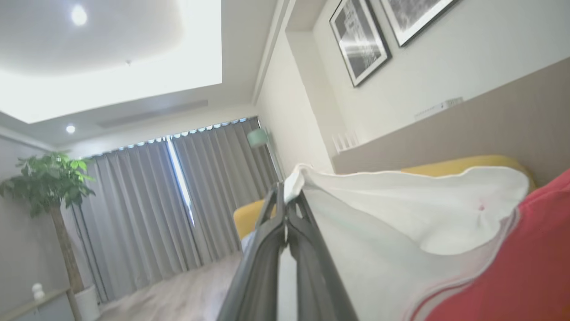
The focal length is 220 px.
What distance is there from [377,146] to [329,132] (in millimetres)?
656

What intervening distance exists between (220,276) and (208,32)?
8.410 ft

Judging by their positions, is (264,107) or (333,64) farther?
(264,107)

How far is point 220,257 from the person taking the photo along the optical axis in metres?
3.289

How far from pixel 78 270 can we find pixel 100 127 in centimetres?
188.0

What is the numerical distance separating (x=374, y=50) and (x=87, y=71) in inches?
102.02

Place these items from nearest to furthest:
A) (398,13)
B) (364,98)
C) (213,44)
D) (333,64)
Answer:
1. (398,13)
2. (364,98)
3. (333,64)
4. (213,44)

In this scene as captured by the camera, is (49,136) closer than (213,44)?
No

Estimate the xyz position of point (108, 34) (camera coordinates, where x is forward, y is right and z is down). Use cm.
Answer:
(185.2, -148.6, -106.5)

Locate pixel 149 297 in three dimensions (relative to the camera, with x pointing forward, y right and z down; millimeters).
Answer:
(2470, -1587, 1611)

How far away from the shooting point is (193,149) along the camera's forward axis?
3507 millimetres

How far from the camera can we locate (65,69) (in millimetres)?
2001

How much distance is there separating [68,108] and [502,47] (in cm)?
365.8

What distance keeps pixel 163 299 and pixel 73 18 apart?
2653mm

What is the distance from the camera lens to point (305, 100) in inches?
83.38

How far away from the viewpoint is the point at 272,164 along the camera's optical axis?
149.33 inches

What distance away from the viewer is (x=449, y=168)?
80.1 centimetres

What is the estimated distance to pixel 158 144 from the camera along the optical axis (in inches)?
133.74

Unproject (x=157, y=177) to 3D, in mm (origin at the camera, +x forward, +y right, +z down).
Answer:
(3301, -1903, 256)

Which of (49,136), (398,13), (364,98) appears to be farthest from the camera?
(49,136)

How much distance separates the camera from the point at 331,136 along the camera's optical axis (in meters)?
2.019

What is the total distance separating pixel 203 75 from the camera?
2787mm

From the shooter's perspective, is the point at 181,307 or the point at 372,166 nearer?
the point at 372,166
